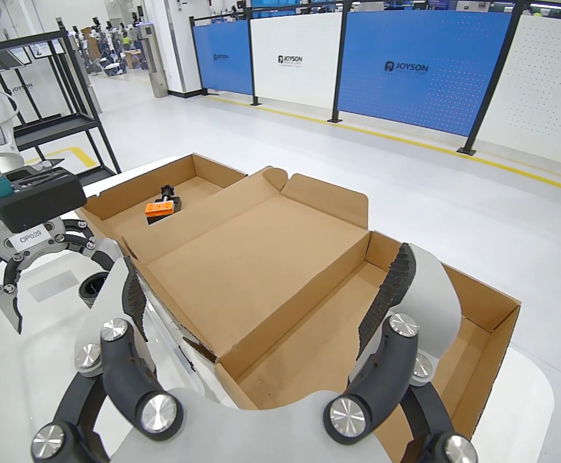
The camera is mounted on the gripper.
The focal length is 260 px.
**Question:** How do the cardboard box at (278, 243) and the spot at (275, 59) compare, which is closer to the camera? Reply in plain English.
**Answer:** The cardboard box at (278, 243) is nearer.

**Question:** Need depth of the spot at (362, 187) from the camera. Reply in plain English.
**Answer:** It's 204 centimeters away.

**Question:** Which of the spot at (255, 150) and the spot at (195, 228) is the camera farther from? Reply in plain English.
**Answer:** Farther: the spot at (255, 150)

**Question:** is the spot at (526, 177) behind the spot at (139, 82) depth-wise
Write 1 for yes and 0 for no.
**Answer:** 0

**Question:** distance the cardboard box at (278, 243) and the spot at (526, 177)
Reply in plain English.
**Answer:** approx 273 centimeters

